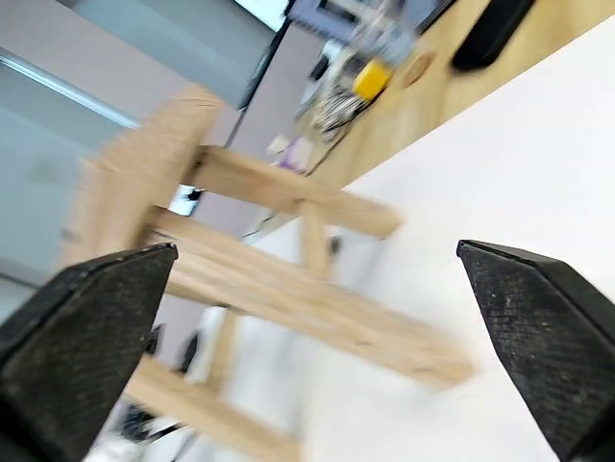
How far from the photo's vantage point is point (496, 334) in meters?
0.081

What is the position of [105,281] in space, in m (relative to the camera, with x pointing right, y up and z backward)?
(-0.047, -0.010, -0.066)

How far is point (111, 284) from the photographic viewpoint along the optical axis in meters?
0.068

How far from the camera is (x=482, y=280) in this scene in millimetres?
87

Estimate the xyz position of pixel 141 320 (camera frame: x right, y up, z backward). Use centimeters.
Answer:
(-4.7, -2.2, -8.0)

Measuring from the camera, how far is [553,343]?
6.1 centimetres

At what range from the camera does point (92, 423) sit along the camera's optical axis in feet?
0.200

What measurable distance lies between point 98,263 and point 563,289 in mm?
102

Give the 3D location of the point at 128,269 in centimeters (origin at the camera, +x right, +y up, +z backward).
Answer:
(-4.7, -0.8, -7.4)

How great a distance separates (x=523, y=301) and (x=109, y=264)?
0.098 metres

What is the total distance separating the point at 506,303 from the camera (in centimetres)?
7.5

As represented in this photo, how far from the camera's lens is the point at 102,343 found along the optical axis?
0.213ft

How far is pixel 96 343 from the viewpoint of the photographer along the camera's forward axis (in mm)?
63

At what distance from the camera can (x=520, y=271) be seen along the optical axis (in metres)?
0.069

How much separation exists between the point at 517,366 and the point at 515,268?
2.5 cm

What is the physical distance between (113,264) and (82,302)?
1.2 centimetres

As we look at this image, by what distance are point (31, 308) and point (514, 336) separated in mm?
105

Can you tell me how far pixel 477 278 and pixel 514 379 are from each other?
28 millimetres
